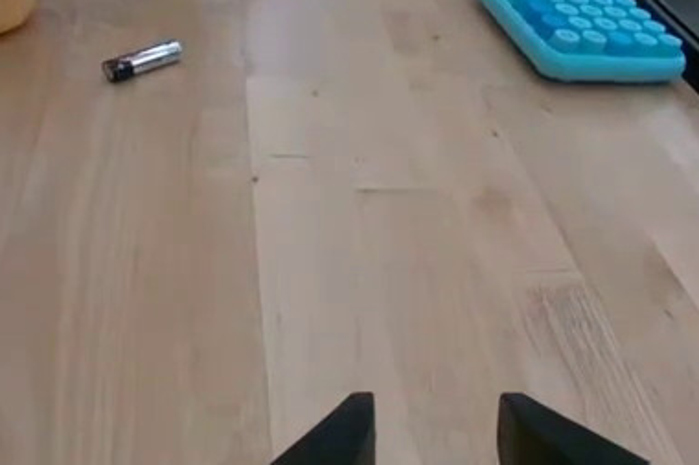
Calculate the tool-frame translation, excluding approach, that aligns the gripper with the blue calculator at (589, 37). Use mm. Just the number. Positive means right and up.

116, 86

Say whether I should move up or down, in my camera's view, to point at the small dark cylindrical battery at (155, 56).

up

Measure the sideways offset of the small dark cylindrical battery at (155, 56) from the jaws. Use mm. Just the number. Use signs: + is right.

-131

